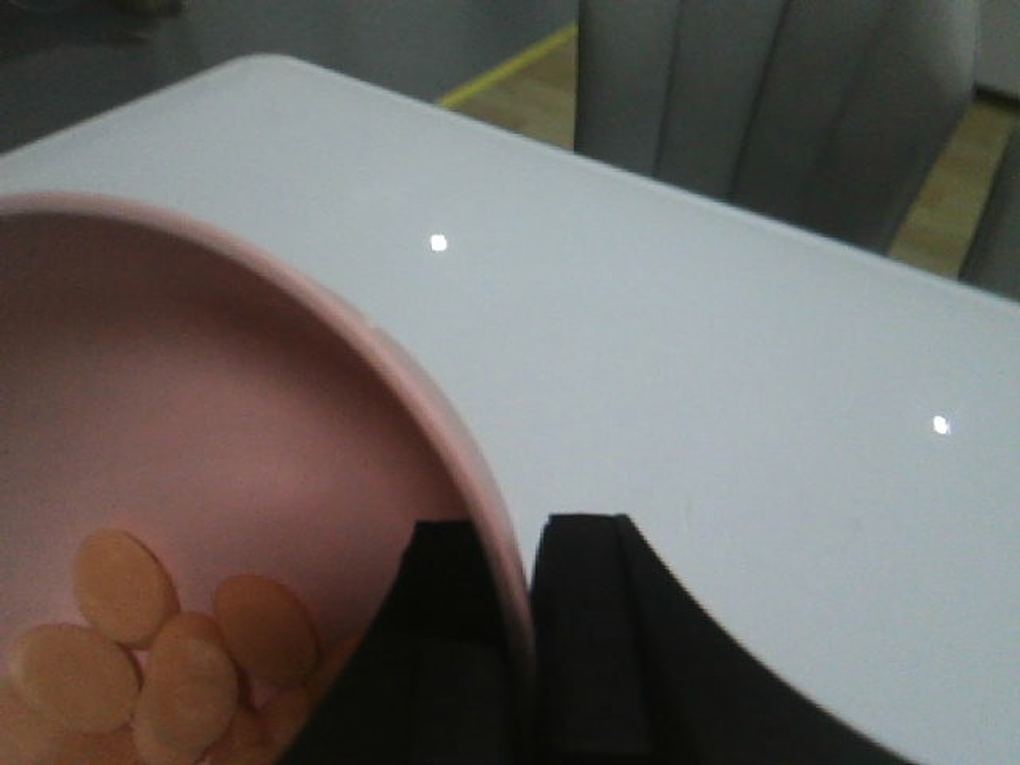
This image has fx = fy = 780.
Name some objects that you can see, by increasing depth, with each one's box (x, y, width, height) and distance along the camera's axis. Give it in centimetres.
- gray chair: [959, 128, 61, 172]; 84.7 cm
- gray chair: [575, 0, 402, 252]; 99.2 cm

